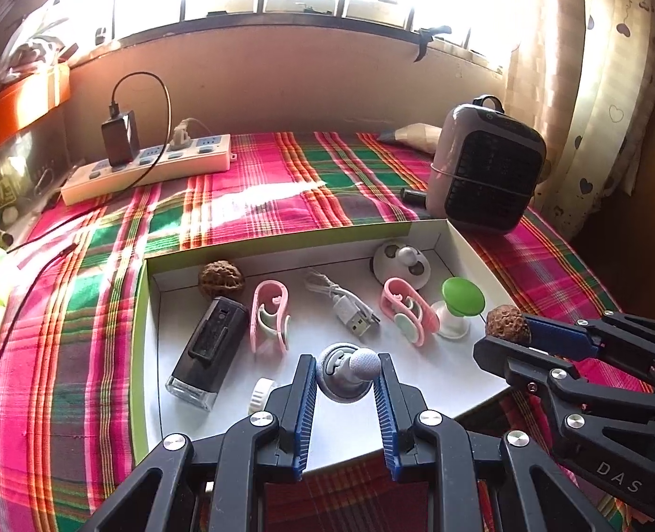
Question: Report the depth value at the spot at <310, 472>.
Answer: Roughly 12.1cm.

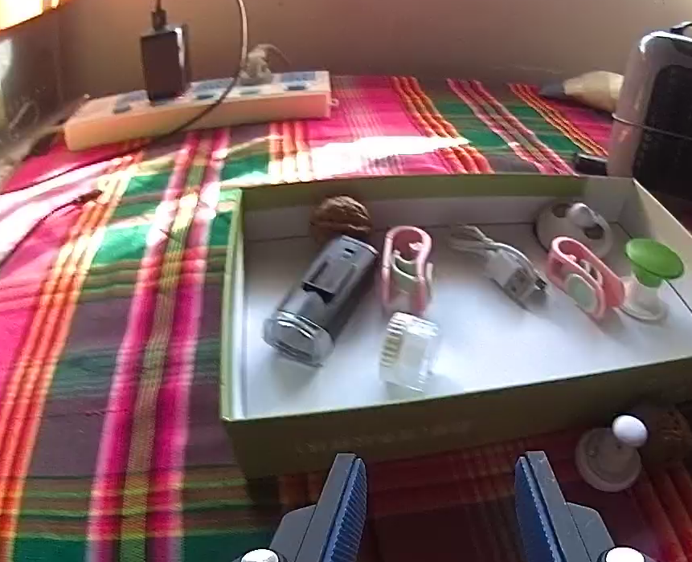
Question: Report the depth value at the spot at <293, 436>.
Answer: Roughly 14.9cm.

